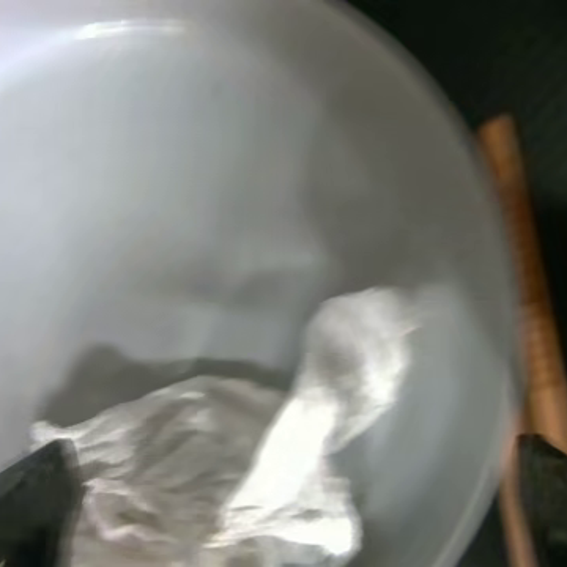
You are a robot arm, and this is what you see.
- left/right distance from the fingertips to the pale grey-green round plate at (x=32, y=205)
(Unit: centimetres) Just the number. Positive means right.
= -7.4
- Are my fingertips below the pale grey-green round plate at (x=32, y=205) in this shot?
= yes
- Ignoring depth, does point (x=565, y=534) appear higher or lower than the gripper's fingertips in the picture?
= lower
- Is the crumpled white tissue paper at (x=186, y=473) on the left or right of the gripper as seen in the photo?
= left
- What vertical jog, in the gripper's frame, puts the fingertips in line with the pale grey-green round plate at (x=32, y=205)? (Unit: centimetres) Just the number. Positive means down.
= -3.0
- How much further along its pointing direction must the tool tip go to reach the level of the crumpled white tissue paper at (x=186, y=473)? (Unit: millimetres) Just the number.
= 29
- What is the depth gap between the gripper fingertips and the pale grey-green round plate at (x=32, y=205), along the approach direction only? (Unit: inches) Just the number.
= 2.6
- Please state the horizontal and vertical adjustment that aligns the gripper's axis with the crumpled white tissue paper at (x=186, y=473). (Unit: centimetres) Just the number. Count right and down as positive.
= -2.9, 3.2
